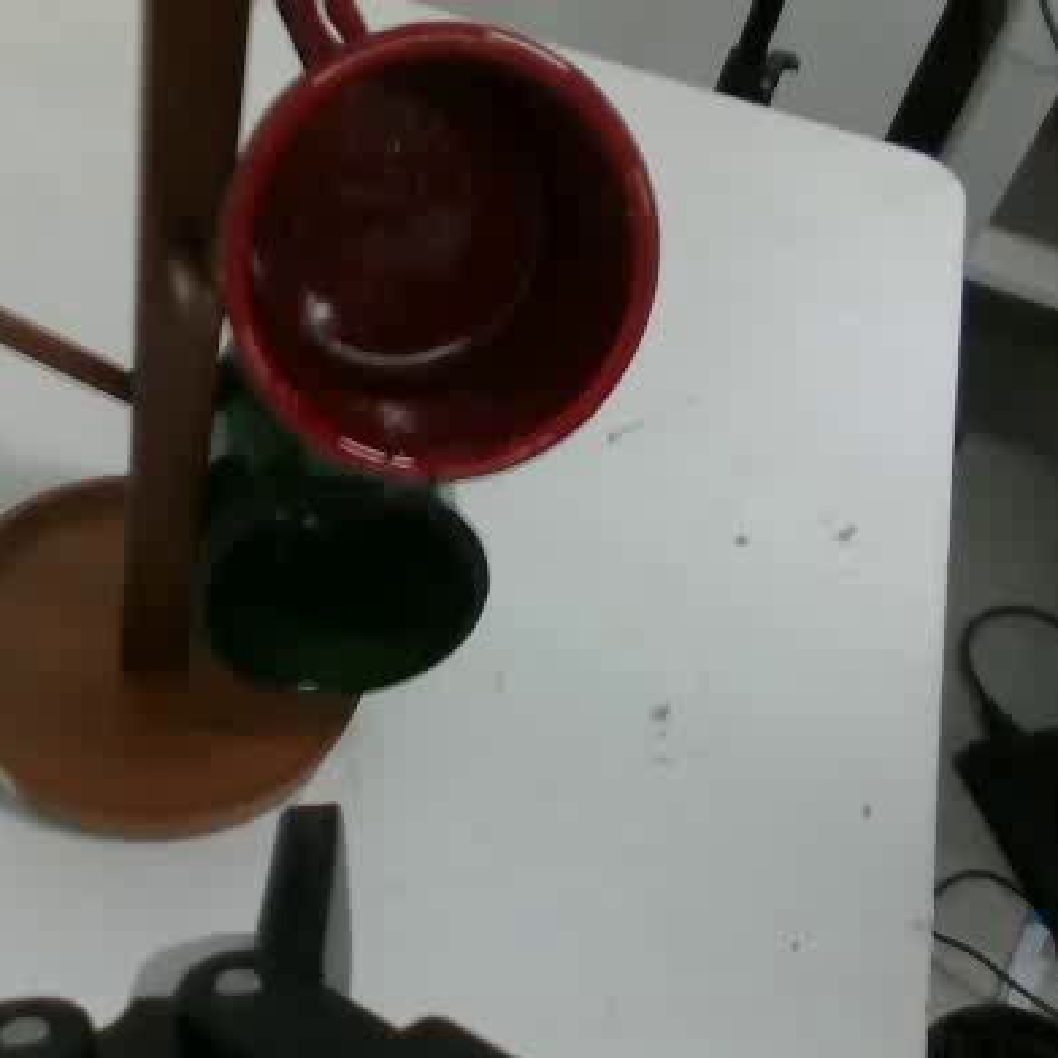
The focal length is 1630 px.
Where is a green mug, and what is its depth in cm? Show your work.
Pixel: (347, 569)
Opposite edges: (210, 499), (449, 651)
Size in the image = sqrt((449 - 210)**2 + (651 - 499)**2) = 283 px
Real size ~ 8.8 cm
Depth = focal length * real size / size in the image = 1630 * 8.8 / 283 = 50.7 cm
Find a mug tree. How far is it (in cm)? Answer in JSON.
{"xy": [179, 326], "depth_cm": 42.6}
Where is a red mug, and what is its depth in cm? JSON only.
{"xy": [442, 242], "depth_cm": 42.8}
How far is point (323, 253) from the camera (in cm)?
42.9
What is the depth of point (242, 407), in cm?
46.7
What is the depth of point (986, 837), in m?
1.320
